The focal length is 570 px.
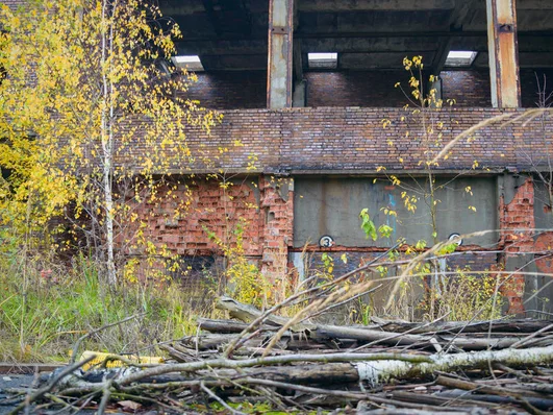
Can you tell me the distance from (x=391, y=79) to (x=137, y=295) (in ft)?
42.6

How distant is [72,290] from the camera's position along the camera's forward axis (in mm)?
7129

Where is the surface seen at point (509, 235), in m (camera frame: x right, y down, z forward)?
(4.25, 0.50, 10.25)

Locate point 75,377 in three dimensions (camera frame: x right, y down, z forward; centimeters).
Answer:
(-103, 87, 292)

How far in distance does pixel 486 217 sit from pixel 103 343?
775 centimetres

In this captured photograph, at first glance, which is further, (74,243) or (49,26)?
(74,243)

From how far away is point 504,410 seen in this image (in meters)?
2.20

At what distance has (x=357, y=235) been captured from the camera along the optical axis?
10.9 meters

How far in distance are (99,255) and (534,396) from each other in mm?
8145

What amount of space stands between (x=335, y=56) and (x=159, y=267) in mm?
9768

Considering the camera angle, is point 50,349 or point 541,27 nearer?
point 50,349

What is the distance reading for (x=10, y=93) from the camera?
10069 mm

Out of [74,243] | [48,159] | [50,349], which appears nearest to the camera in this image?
[50,349]

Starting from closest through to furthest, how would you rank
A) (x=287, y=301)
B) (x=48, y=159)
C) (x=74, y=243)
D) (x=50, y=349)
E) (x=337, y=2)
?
(x=287, y=301) < (x=50, y=349) < (x=48, y=159) < (x=74, y=243) < (x=337, y=2)

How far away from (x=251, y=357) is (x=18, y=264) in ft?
16.8

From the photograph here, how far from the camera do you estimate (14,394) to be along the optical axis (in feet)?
9.98

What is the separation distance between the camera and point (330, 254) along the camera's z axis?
10896mm

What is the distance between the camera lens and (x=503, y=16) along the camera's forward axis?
11.3 metres

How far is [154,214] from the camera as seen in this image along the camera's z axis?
37.3 ft

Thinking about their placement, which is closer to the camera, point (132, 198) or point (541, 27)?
point (132, 198)

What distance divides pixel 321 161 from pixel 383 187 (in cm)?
130

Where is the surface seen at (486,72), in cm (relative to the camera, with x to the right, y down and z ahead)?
(660, -423, 1766)

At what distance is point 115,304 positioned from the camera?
6639 millimetres
